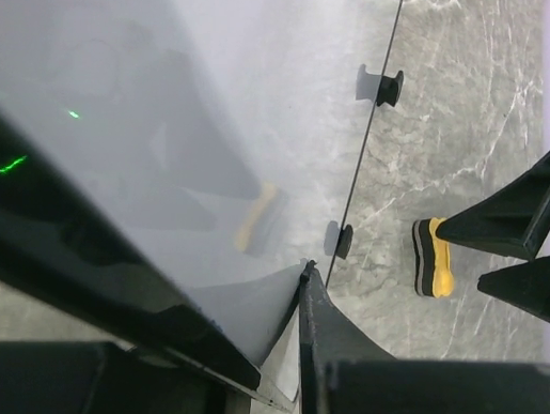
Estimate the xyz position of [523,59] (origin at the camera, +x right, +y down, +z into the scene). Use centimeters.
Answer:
(35.3, -20.9, 58.0)

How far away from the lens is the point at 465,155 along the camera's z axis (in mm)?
461

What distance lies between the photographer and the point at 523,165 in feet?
1.821

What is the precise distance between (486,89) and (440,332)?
11.89 inches

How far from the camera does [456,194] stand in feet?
1.455

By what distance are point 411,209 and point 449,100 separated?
144 mm

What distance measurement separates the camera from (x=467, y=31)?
19.12 inches

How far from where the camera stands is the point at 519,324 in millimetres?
513

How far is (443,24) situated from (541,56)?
0.283 metres

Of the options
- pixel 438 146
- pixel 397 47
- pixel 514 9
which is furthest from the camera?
pixel 514 9

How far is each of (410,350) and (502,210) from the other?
166 millimetres

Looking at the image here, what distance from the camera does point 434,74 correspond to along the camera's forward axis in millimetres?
434

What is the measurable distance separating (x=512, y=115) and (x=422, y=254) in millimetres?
290

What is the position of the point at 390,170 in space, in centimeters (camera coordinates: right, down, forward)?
(10.5, -3.3, 37.7)

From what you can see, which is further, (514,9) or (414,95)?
(514,9)

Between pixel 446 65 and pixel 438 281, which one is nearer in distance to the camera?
pixel 438 281

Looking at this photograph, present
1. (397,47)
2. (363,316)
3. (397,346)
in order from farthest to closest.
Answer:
1. (397,47)
2. (397,346)
3. (363,316)

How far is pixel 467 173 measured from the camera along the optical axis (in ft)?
1.512

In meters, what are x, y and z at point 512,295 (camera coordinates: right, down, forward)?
(0.201, 0.075, 0.341)

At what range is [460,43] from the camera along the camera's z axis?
0.473 m

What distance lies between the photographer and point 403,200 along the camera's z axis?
0.384 m

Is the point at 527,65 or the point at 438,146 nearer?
the point at 438,146

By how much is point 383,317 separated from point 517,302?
0.112 meters
